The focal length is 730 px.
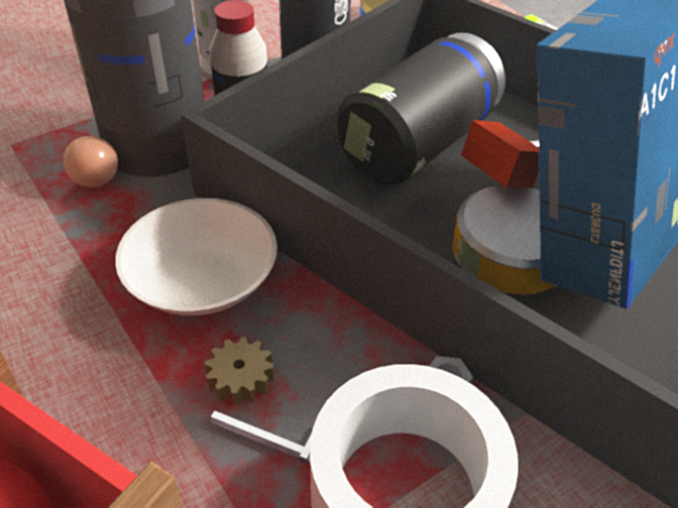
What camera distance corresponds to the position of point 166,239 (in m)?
0.521

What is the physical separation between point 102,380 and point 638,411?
0.311m

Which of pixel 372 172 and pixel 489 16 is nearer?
pixel 372 172

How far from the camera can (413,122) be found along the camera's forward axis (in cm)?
53.1

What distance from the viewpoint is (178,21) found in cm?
51.6

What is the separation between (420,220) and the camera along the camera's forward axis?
554 millimetres

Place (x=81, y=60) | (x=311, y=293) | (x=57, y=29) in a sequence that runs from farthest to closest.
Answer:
(x=57, y=29) > (x=81, y=60) > (x=311, y=293)

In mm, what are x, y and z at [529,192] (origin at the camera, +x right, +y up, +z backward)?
(139, 45, -526)

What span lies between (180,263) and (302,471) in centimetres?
18.2

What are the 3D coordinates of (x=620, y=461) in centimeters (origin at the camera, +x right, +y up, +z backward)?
(15.8, -11.6, -40.5)

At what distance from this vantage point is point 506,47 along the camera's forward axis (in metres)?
0.655

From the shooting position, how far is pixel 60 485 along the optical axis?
0.350 m

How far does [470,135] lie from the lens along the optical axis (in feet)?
1.790

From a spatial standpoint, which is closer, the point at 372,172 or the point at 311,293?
the point at 311,293

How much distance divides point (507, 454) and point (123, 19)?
1.213 feet

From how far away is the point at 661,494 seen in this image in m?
0.397

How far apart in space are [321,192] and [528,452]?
0.663 ft
